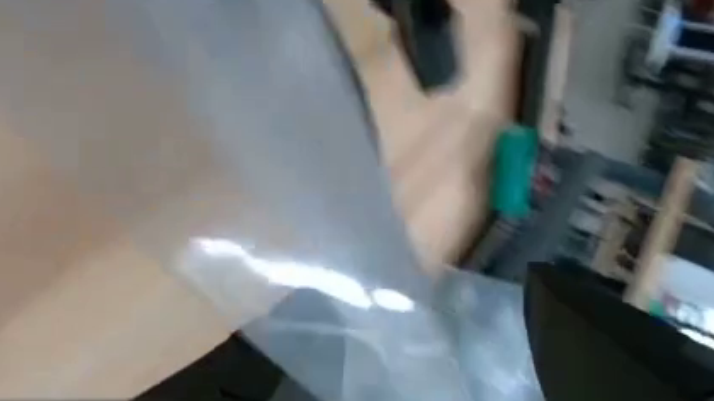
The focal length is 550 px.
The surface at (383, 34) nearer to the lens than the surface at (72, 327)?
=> No
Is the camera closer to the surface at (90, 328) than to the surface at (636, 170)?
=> Yes
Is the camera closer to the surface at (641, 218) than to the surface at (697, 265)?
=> Yes
